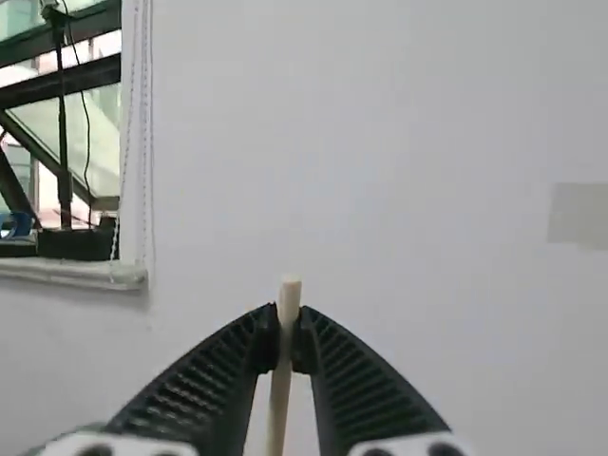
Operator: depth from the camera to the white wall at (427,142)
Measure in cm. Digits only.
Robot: 41.1
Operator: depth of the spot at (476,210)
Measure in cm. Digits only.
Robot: 39.7
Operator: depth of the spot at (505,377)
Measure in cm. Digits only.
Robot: 39.8
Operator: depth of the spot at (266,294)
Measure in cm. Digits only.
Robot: 50.1
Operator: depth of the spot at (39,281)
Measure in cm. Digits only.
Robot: 68.7
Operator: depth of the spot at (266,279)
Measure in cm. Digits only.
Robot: 50.0
